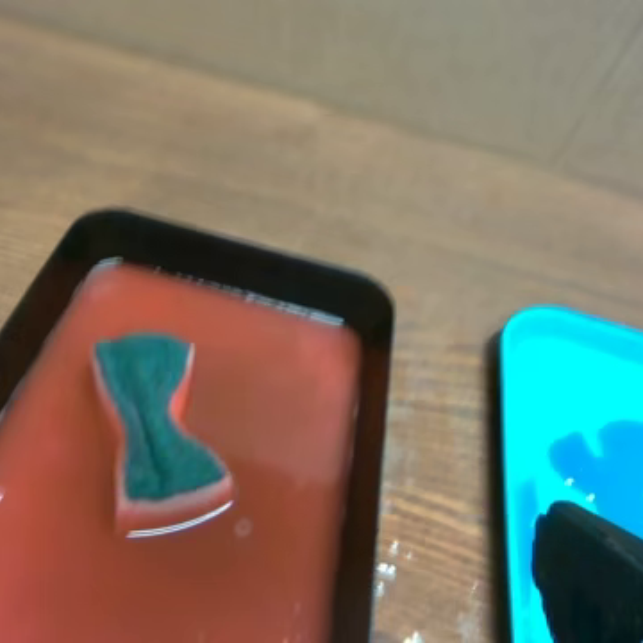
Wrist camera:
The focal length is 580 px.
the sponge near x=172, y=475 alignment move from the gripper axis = left 3.5 cm; down 9.5 cm
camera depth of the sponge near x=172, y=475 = 24.7 cm
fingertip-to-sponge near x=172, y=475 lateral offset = left 3.5 cm
